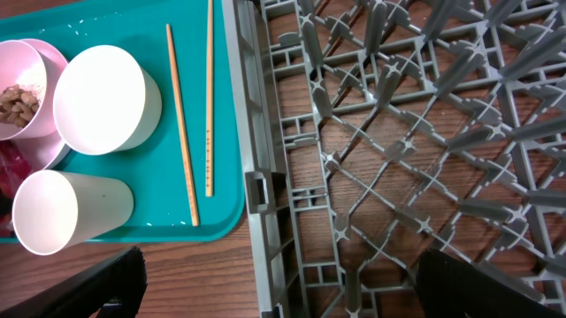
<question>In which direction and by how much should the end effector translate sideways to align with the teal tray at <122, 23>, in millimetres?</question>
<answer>Left by 206 millimetres.</answer>
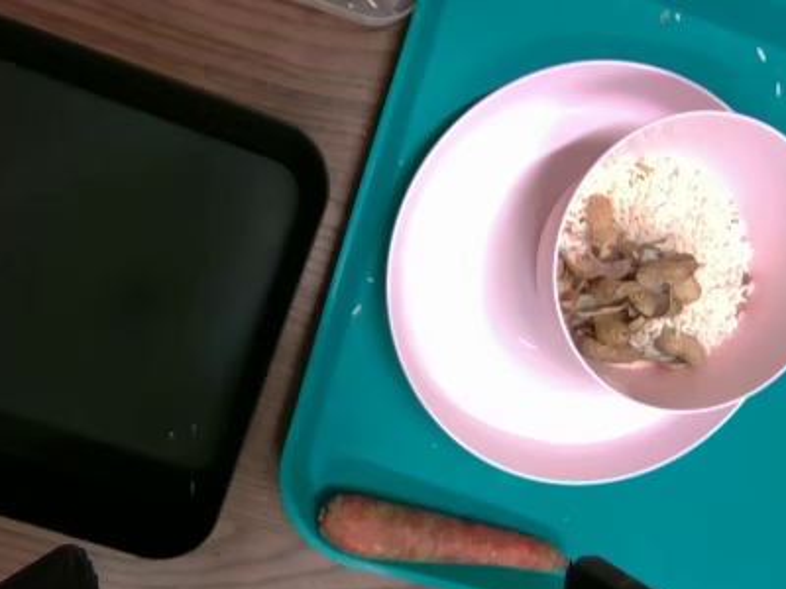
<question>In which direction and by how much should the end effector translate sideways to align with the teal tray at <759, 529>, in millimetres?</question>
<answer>Right by 222 millimetres.</answer>
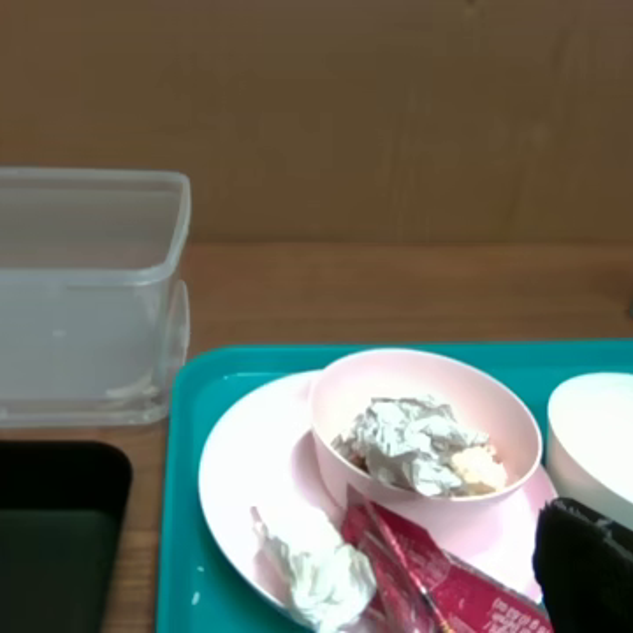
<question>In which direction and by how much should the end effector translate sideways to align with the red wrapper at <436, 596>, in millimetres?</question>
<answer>Right by 70 millimetres.</answer>
